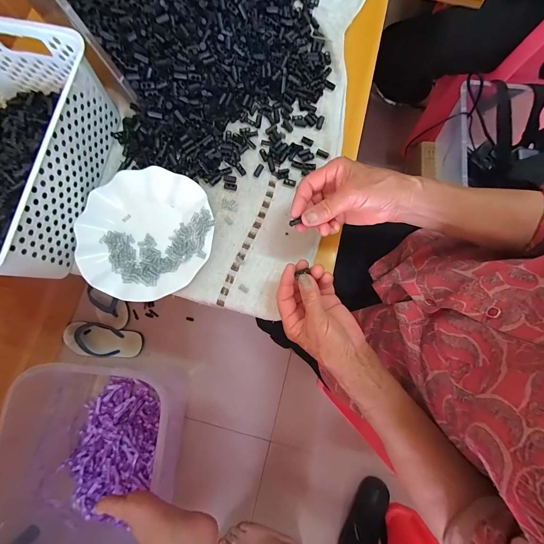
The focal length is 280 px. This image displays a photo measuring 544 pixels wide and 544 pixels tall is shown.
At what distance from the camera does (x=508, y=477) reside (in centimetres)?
18.4

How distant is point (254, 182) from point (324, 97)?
0.580 ft

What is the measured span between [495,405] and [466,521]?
13.1 cm

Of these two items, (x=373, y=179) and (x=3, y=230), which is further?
(x=3, y=230)

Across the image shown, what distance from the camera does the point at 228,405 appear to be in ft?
2.71

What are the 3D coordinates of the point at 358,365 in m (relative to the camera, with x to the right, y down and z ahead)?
(0.097, 0.105, 0.314)

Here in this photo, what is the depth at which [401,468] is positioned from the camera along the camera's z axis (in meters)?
0.31

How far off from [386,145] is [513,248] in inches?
33.88

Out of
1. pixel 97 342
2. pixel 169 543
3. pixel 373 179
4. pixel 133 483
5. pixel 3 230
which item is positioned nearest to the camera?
pixel 373 179

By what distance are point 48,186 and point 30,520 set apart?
3.039 ft

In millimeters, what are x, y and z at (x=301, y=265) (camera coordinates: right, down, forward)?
(35, -8, 335)

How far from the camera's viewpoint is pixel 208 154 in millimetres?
405

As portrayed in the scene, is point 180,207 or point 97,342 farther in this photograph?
point 97,342

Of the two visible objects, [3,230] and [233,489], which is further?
[233,489]

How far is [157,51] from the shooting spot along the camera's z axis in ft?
1.23

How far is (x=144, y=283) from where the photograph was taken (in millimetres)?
374

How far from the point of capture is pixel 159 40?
1.249ft

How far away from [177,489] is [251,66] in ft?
3.16

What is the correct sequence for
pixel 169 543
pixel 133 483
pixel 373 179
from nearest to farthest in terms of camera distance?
pixel 373 179 → pixel 169 543 → pixel 133 483

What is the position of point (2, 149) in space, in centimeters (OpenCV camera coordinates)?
(-36.3, -16.4, 37.6)

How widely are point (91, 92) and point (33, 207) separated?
0.17 metres

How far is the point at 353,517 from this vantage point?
2.396 ft

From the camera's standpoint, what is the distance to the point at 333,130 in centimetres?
42.4
